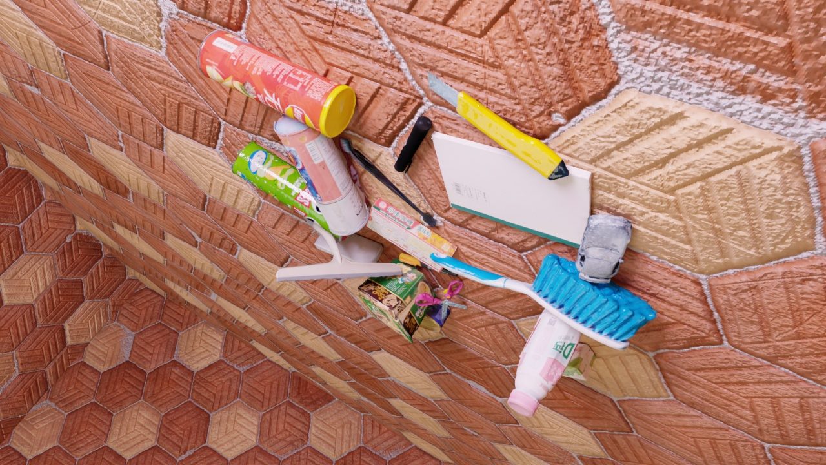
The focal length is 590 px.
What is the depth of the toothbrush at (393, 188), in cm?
91.8
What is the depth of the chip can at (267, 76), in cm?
79.8
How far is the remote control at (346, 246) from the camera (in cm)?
115.4
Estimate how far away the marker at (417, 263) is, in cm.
108.0
